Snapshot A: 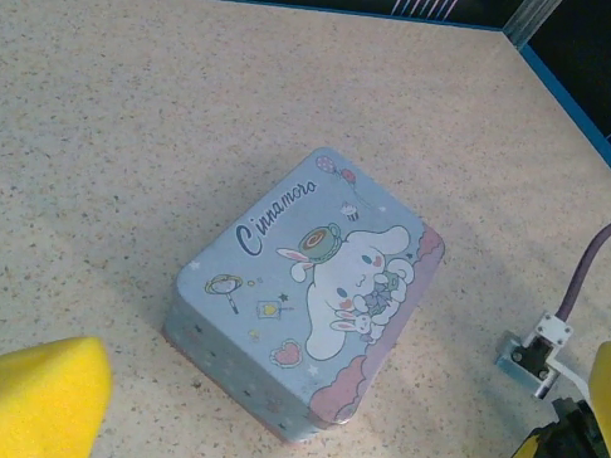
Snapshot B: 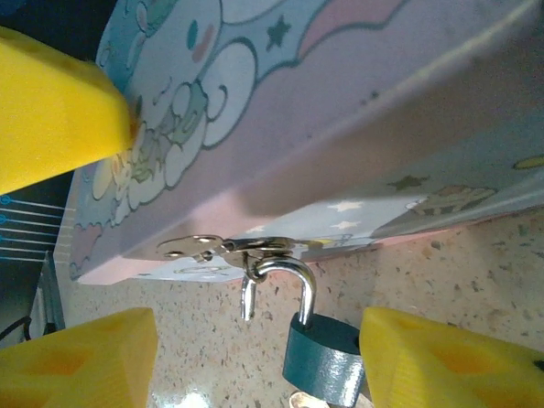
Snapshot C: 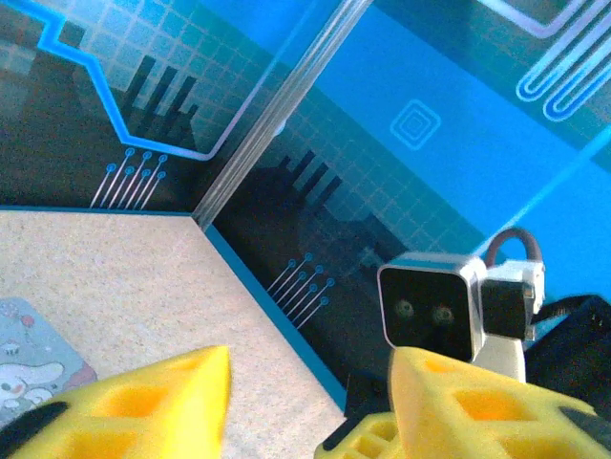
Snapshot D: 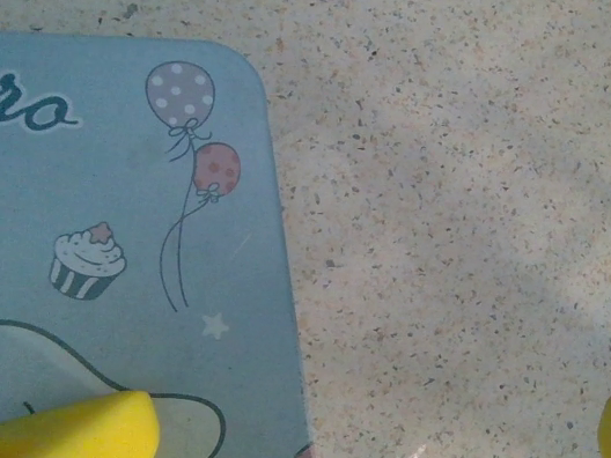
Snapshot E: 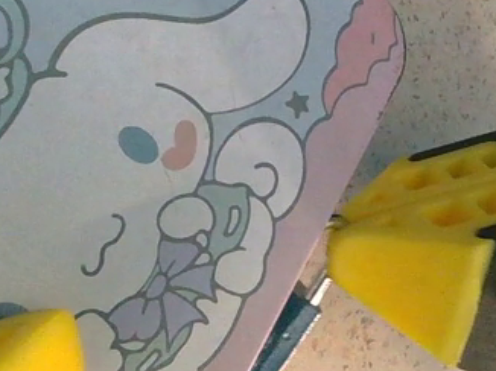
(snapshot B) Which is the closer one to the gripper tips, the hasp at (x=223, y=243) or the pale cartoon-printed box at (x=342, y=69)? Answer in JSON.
{"estimate": "hasp"}
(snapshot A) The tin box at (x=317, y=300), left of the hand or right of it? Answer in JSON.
{"estimate": "left"}
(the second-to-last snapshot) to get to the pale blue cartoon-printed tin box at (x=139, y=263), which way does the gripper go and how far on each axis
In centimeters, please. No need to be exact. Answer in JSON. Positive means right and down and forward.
{"right_cm": -5, "down_cm": -3, "forward_cm": 2}
